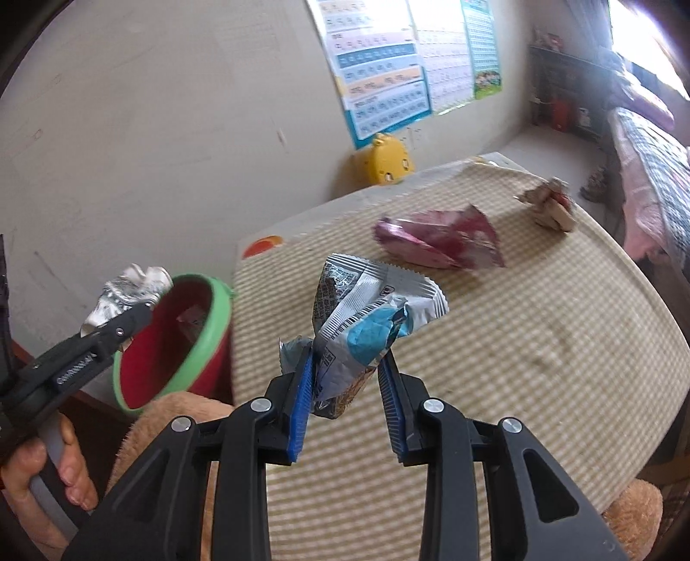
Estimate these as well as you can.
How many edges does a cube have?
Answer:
A cube has 12 edges.
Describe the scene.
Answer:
Black gripper jaws with blue tips hold a crumpled packet above a table with a checked cloth, where more wrappers lie. A red bin with a green rim is on the left, and a hand holds part of another device beside it. Printed sheets hang on the wall, and a bed is in the background on the right.
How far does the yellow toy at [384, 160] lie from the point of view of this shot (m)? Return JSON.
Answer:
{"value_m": 0.653}
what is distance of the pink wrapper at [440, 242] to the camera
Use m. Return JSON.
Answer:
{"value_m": 0.270}
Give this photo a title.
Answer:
A Gripper Picking Up Litter in a Bedroom.
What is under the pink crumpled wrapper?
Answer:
The pink wrapper is on a table covered with a checked cloth.
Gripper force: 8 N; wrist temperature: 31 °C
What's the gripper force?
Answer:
8 N
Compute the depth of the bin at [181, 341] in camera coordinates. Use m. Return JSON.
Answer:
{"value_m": 0.428}
